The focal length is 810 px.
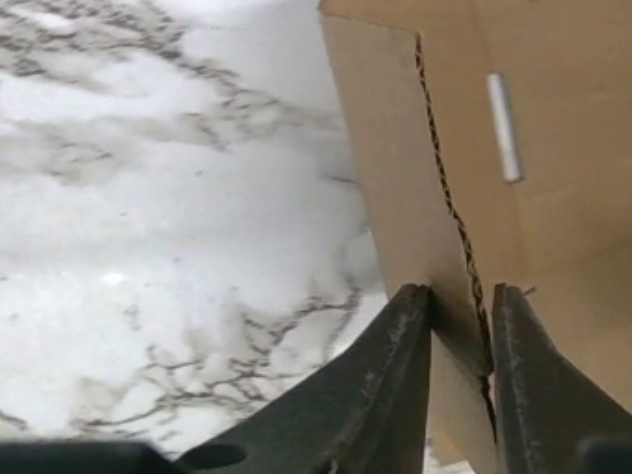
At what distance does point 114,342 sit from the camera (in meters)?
0.221

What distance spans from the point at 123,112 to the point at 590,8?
11.7 cm

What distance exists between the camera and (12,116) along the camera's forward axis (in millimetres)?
201

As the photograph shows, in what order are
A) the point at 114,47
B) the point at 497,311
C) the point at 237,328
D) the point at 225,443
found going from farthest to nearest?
1. the point at 237,328
2. the point at 114,47
3. the point at 497,311
4. the point at 225,443

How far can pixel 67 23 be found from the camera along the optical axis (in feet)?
0.639

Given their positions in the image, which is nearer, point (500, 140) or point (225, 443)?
point (225, 443)

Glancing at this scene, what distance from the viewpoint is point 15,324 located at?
21.8cm

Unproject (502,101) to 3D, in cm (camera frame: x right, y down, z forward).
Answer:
(4.8, -3.5, 20.3)

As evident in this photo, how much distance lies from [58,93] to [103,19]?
2.0cm

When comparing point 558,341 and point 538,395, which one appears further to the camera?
point 558,341

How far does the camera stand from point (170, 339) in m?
0.221

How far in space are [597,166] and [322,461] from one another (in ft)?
0.532

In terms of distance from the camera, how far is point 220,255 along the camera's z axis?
214mm

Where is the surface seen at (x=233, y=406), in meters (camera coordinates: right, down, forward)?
(-0.021, 0.045, 0.229)

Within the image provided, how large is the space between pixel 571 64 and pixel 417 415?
122 millimetres

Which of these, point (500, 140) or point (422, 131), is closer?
point (422, 131)

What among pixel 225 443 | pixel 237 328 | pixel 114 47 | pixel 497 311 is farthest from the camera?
pixel 237 328

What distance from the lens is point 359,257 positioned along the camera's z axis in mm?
216

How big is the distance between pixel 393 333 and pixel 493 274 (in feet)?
0.357

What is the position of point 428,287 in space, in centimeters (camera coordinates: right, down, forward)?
(2.2, 1.0, 15.5)

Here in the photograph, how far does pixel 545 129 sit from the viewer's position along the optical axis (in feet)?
0.677

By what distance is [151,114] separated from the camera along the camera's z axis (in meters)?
0.202

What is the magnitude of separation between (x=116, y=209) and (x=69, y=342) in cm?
3.7
